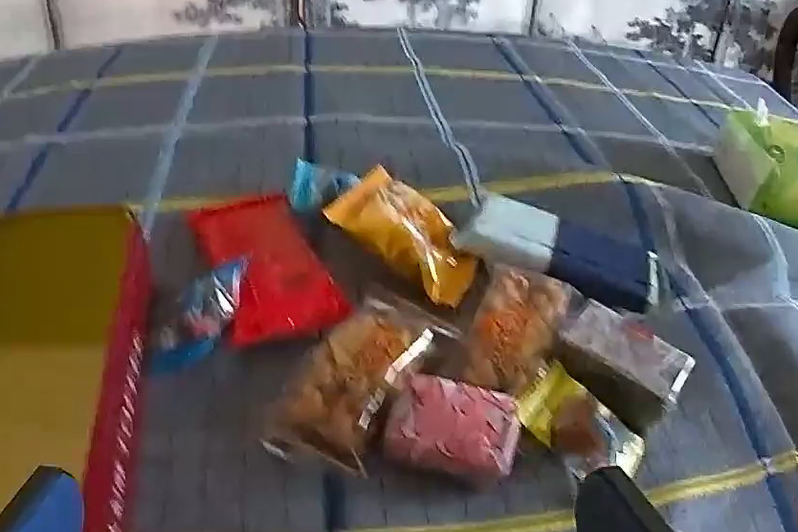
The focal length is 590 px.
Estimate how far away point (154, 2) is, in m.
0.943
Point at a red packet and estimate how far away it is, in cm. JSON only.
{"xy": [292, 297], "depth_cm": 24.9}
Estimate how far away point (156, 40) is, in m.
0.550
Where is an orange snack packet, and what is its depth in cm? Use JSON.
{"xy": [387, 215], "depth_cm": 27.3}
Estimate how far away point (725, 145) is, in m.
0.374
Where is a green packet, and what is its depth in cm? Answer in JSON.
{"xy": [786, 171], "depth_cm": 30.4}
